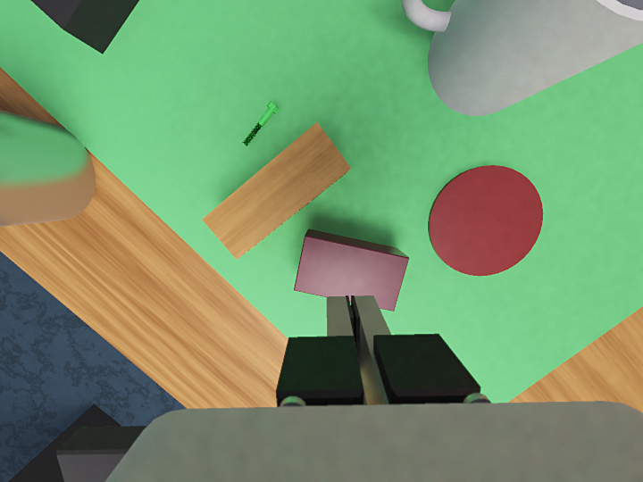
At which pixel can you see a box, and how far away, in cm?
[350, 268], 18.2 cm

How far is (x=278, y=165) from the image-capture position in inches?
6.62

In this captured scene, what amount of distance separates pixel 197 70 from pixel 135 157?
0.276 ft

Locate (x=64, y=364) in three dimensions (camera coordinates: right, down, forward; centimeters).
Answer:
(-101.7, 49.0, 101.8)

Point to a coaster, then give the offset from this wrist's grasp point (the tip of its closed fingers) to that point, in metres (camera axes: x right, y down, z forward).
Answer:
(485,220), offset (0.117, -0.051, 0.087)

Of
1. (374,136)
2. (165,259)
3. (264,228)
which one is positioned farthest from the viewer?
(165,259)

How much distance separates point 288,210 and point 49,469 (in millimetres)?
1334

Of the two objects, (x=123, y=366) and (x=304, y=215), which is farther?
(x=123, y=366)

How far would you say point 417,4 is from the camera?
148mm

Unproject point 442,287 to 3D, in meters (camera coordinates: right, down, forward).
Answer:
(0.103, 0.040, 0.219)

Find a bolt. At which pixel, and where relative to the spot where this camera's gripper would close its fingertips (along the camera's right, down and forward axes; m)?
(262,121), offset (-0.057, -0.125, 0.075)

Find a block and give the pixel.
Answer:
[277, 191]

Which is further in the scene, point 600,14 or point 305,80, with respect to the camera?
point 305,80

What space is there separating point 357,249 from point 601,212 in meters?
0.202

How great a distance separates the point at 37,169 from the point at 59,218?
0.052 m

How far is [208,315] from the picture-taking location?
0.754ft

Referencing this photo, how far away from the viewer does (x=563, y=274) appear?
21.5 cm

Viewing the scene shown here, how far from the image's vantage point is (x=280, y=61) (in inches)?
7.48

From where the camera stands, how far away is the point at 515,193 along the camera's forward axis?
0.200 metres

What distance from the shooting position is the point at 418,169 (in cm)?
20.2

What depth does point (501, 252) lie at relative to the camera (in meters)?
0.209
